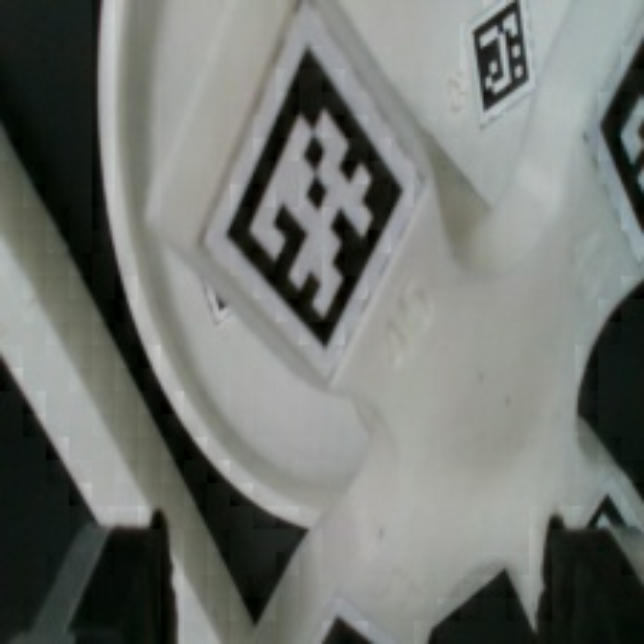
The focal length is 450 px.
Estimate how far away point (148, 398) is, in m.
0.196
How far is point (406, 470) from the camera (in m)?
0.078
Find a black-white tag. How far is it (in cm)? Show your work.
Location: (320, 196)
Edges: (239, 158), (403, 227)
Apparent span = sqrt((403 - 239)^2 + (227 - 158)^2) = 178 px
True span ≈ 2.2 cm
Depth = focal length * true span / apparent span = 450 * 2.2 / 178 = 5.6 cm
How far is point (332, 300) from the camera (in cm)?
6.2
